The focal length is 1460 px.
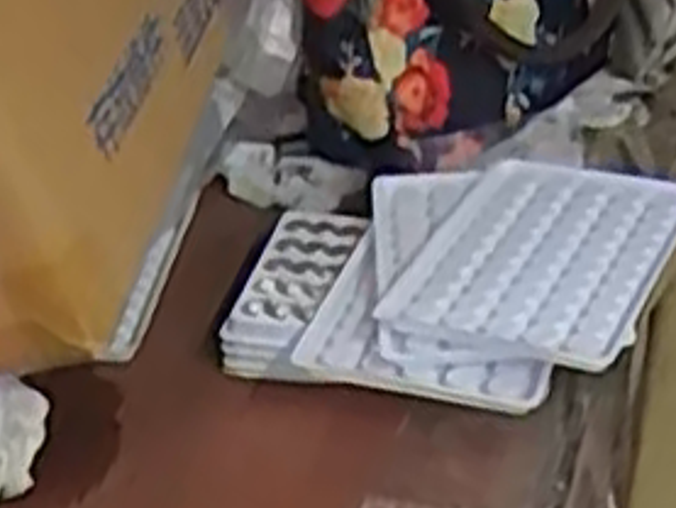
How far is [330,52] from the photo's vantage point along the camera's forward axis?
0.624 m

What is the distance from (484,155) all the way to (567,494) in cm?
18.8

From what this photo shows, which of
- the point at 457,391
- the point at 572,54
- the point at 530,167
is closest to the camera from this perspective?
the point at 457,391

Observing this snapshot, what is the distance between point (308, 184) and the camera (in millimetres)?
687

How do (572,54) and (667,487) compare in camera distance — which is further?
(572,54)

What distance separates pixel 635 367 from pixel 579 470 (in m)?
0.044

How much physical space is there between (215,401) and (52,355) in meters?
0.105

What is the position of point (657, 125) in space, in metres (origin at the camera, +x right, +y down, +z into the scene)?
(0.153, -0.061, 0.689)

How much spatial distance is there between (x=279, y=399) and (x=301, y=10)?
0.569ft

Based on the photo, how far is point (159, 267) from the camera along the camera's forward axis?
0.633 metres

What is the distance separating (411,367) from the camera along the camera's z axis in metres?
0.529

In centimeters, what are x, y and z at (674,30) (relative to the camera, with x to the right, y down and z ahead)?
(17.8, -11.8, 75.8)

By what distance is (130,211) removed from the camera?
1.662 ft

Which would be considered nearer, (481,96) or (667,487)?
(667,487)

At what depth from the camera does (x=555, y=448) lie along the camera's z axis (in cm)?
52.2

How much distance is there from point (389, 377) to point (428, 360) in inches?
0.61

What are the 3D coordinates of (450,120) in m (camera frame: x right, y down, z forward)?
(0.051, -0.060, 0.654)

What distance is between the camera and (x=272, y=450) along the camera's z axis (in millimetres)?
536

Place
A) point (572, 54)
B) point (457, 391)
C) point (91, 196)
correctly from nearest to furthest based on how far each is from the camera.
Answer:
point (91, 196)
point (457, 391)
point (572, 54)

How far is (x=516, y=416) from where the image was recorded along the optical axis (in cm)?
52.1

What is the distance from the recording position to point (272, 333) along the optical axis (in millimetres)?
563

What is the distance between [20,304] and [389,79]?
9.16 inches

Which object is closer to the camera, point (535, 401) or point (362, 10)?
point (535, 401)
